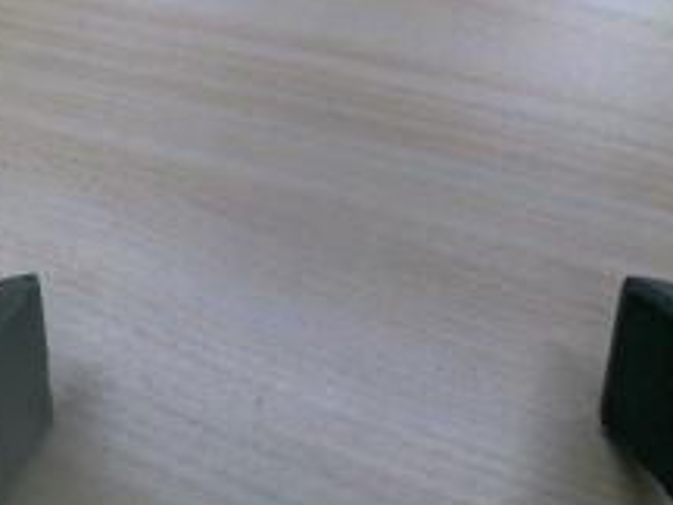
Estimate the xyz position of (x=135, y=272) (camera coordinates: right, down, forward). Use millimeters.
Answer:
(-33, 3, 109)

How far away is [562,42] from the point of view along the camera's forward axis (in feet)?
0.471

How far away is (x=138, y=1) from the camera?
0.462 ft

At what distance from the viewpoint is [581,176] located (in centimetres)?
12.7

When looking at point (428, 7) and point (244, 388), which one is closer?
point (244, 388)

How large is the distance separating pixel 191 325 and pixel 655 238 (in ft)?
0.262

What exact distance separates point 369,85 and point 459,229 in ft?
0.115

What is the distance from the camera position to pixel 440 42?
0.463 feet

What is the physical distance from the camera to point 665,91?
0.455ft

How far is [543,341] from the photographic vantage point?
0.360 ft

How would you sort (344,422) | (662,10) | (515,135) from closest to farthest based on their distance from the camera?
(344,422), (515,135), (662,10)

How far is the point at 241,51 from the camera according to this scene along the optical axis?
13.6 cm

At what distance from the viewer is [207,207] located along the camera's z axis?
0.383 feet

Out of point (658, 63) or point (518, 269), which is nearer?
point (518, 269)

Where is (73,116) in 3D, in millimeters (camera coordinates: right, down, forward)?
(-50, -26, 124)

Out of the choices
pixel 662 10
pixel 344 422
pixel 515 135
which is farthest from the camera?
pixel 662 10

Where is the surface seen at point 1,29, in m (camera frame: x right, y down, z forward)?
(-0.069, -0.046, 0.134)

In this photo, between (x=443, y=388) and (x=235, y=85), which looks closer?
(x=443, y=388)

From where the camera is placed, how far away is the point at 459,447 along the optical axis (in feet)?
0.329

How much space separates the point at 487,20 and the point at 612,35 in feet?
0.083

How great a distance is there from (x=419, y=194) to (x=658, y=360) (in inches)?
2.02

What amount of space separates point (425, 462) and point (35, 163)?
0.276ft
